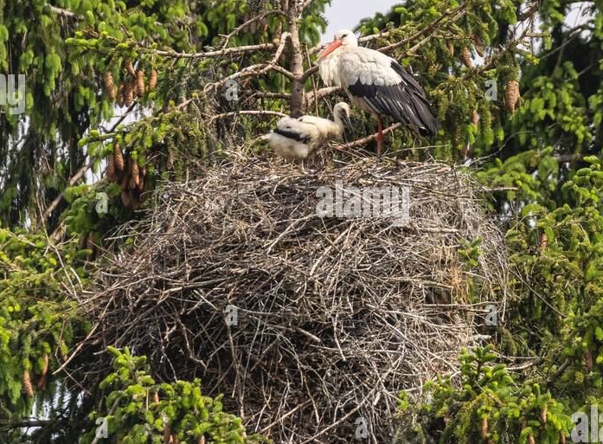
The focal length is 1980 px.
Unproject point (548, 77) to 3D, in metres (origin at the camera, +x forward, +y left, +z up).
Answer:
(17.99, -2.26, 1.32)

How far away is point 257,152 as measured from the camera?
1523cm

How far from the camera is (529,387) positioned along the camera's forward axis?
12622mm

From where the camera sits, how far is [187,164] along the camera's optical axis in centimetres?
1497

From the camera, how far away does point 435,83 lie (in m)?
15.7

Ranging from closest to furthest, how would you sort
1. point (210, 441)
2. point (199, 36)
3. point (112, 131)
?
1. point (210, 441)
2. point (112, 131)
3. point (199, 36)

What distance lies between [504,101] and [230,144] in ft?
7.39

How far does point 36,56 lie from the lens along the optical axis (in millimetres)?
17363

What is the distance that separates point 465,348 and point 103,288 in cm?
273

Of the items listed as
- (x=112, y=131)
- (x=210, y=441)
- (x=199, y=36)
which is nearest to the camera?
(x=210, y=441)

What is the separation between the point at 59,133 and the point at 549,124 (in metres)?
4.53

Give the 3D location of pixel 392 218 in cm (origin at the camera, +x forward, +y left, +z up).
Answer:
(1376, -63, 2)

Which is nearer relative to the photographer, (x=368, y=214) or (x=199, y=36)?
(x=368, y=214)

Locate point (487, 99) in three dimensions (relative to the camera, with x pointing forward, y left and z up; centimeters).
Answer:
(1562, -147, 97)

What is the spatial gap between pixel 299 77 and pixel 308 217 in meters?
1.69

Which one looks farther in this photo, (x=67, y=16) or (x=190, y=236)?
(x=67, y=16)

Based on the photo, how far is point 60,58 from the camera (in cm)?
1726

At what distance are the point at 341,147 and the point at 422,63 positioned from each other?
4.39 feet

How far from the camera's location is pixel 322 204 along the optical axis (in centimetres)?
1372

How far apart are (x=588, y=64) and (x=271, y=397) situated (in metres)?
6.44

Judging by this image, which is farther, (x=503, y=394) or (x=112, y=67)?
(x=112, y=67)

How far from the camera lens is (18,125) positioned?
60.9 feet

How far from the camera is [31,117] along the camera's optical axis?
17.8 m
